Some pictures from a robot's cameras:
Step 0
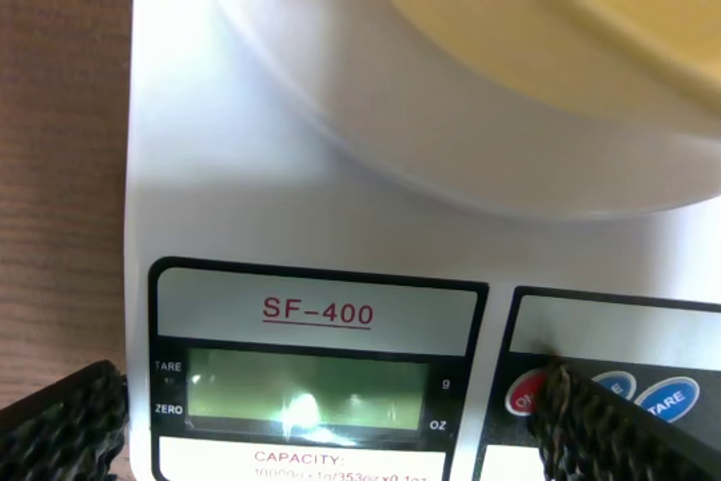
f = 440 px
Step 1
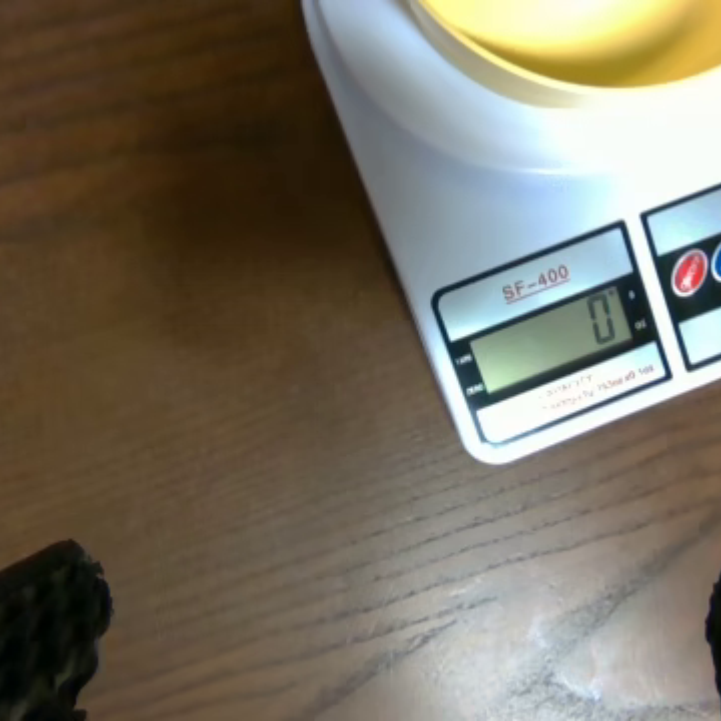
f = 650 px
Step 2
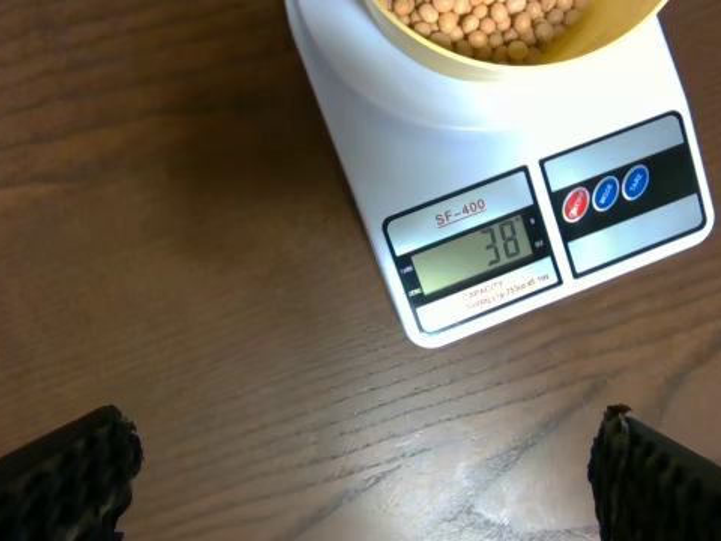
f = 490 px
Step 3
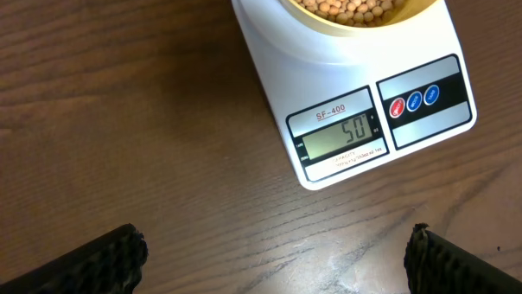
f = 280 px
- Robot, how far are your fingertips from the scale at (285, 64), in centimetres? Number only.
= 14.3
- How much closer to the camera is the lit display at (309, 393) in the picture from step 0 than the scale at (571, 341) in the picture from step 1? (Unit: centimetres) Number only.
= 11.9
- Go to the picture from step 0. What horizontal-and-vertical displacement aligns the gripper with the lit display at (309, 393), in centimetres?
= 0.5 to the left, then 0.2 up
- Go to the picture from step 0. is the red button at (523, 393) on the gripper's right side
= Yes
